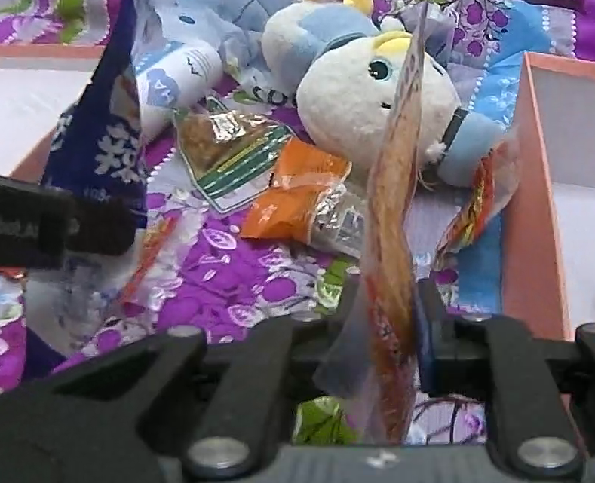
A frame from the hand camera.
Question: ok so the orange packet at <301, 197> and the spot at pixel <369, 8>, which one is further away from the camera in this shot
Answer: spot at pixel <369, 8>

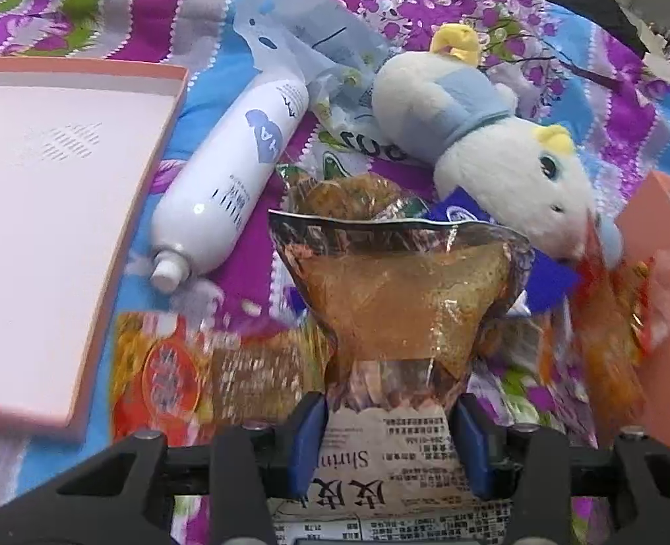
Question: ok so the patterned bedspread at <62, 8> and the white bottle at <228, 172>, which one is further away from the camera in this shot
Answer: patterned bedspread

